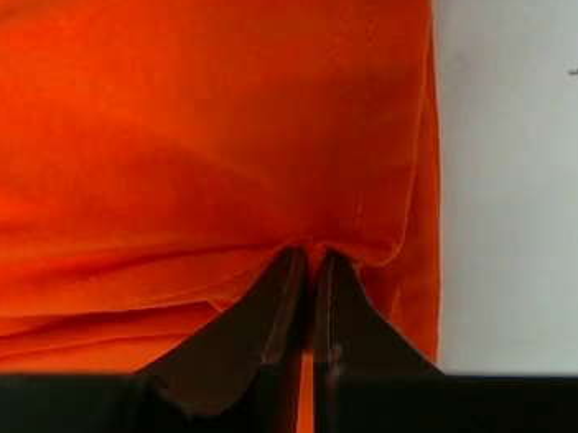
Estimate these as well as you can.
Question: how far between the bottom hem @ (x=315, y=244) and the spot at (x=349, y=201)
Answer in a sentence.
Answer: It's about 0.013 m.

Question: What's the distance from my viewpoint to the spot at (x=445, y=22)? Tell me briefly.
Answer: About 0.136 m.

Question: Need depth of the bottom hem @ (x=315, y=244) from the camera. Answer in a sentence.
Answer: I'd say 0.152 m.

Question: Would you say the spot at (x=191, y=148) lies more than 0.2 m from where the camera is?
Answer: no

